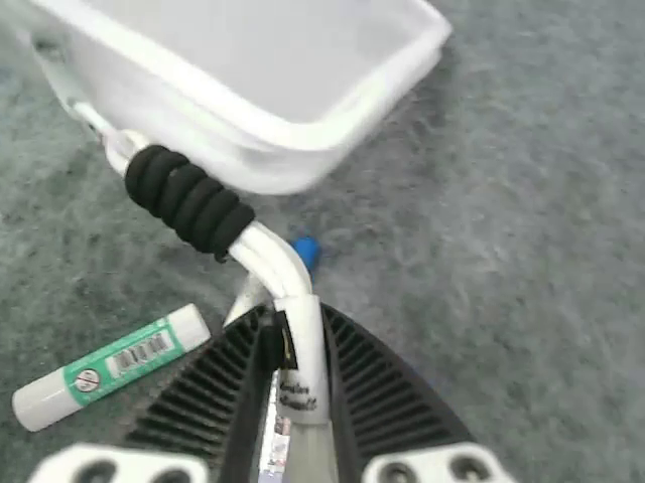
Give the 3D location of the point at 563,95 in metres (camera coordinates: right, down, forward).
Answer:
(0.143, -0.091, 0.282)

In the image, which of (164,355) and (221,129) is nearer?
(221,129)

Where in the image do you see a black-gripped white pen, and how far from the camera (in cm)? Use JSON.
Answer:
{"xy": [259, 253], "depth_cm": 12.8}

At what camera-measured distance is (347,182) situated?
247mm

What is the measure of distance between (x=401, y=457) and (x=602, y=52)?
12.35 inches

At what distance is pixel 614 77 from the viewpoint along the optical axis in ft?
0.95

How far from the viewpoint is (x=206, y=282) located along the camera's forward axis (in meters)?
0.23

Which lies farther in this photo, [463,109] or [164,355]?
[463,109]

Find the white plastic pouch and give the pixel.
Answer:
(343, 105)

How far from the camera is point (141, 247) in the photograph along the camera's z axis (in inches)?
8.91

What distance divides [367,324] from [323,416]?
0.380ft

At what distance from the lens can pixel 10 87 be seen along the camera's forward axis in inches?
9.37

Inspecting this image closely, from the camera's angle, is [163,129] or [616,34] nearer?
[163,129]

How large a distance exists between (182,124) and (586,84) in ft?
0.85

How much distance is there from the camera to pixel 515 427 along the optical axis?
0.23 meters

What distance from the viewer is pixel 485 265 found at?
0.803ft

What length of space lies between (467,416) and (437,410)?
15.0 centimetres

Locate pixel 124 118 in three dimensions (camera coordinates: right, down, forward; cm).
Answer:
(-6.4, -3.8, 14.1)

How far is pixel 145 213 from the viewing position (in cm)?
23.1
